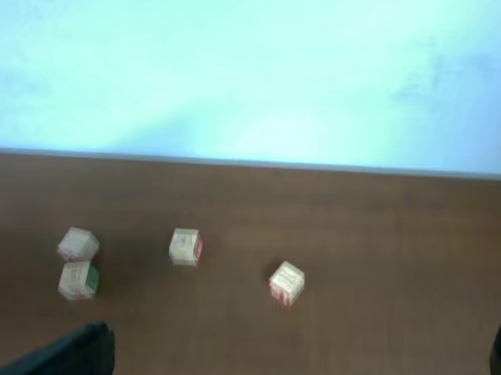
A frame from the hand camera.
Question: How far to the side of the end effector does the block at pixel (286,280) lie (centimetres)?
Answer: Left: 1.8 cm

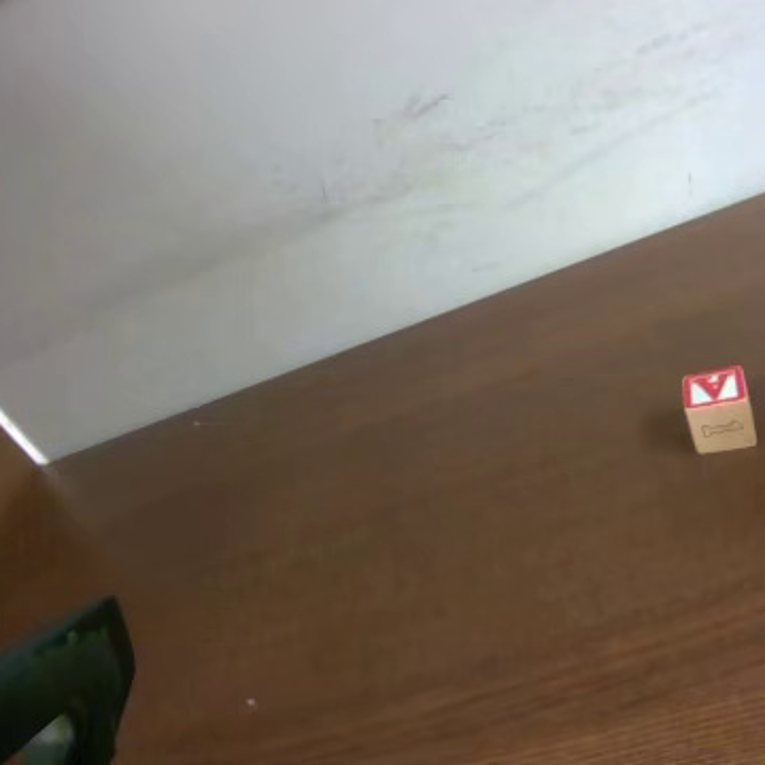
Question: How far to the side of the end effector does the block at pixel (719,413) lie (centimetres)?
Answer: Right: 12.0 cm

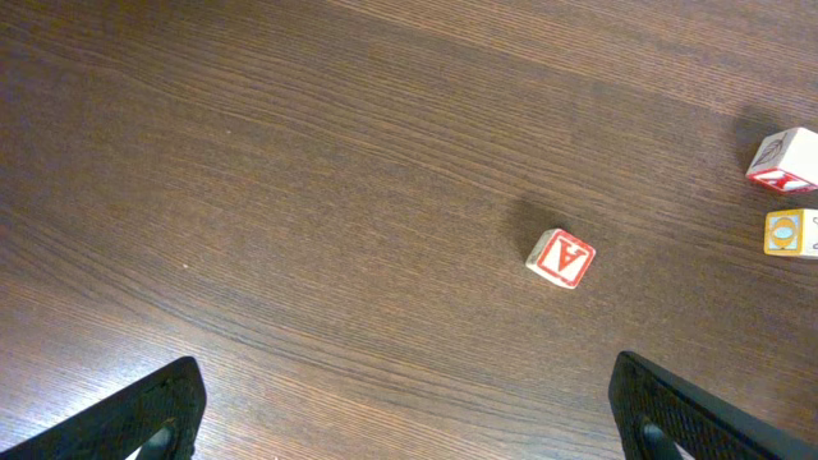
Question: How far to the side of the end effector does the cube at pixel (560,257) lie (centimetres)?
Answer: Right: 9.9 cm

